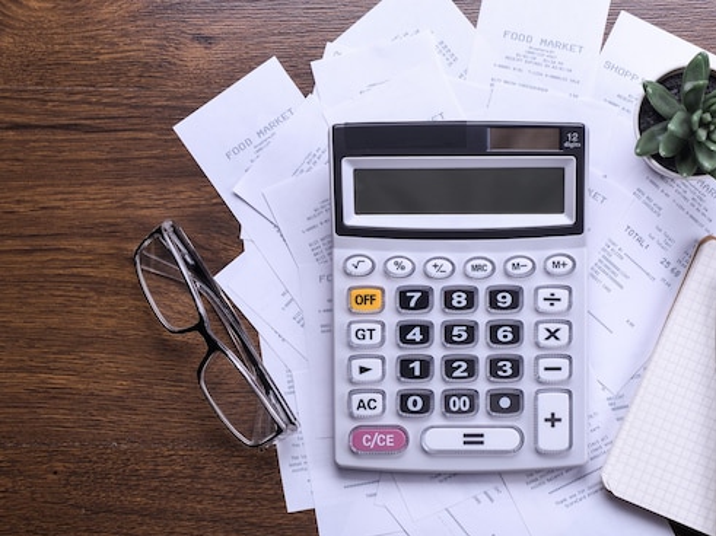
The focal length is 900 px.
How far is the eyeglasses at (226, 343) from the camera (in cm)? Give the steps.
Endpoints: (148, 233), (276, 442)
True size: about 19.5 cm
Size in pixels = sqrt((276 - 148)^2 + (442 - 233)^2) = 245 px
Depth = focal length * true size / size in pixels = 900 * 19.5 / 245 = 71.6 cm
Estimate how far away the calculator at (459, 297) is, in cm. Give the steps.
Endpoints: (456, 120), (456, 473)
True size: about 27.2 cm
Size in pixels = 473 - 120 = 353 px
Depth = focal length * true size / size in pixels = 900 * 27.2 / 353 = 69.3 cm
